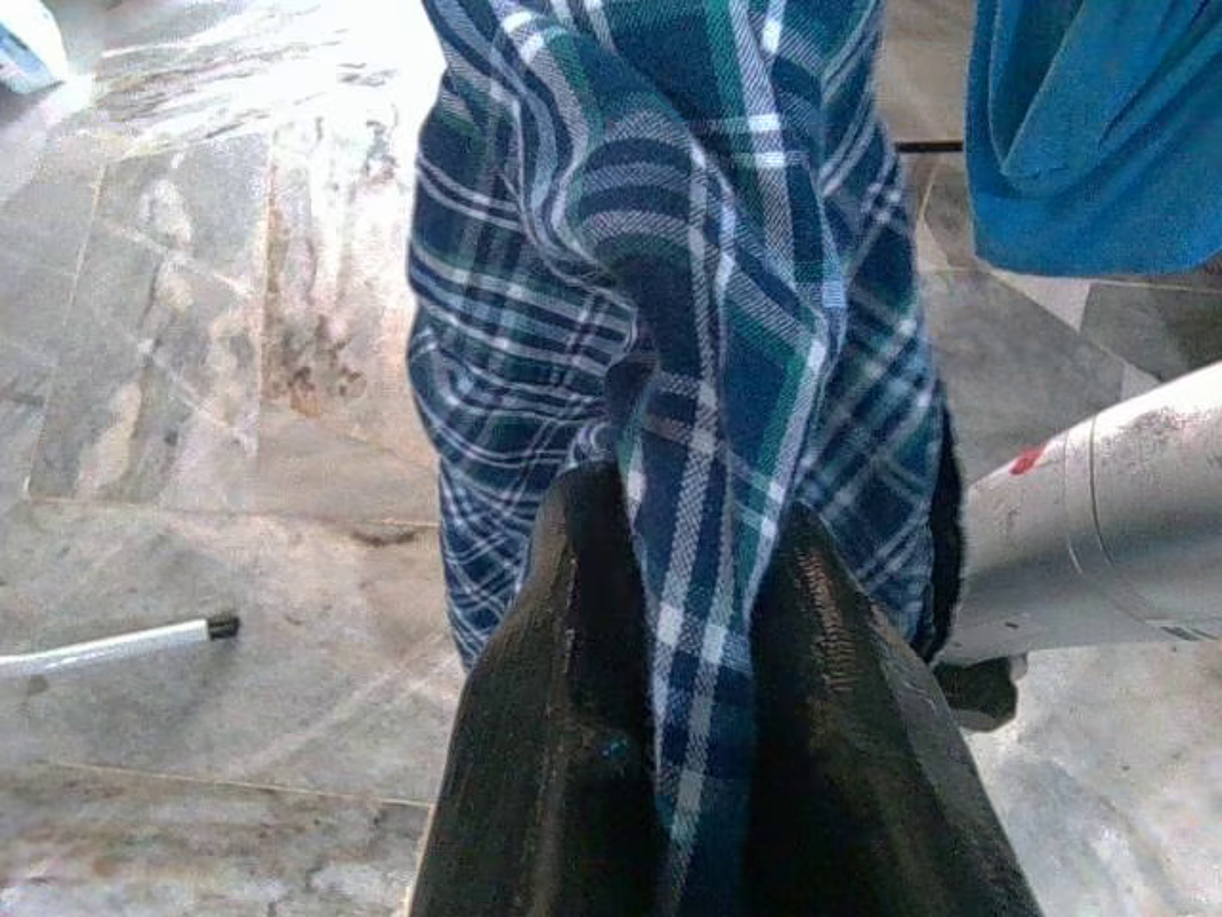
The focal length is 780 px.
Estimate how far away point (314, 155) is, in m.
1.324
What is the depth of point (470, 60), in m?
0.092
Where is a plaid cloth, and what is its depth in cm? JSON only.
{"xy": [659, 268], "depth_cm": 6.5}
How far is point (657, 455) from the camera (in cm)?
6.5
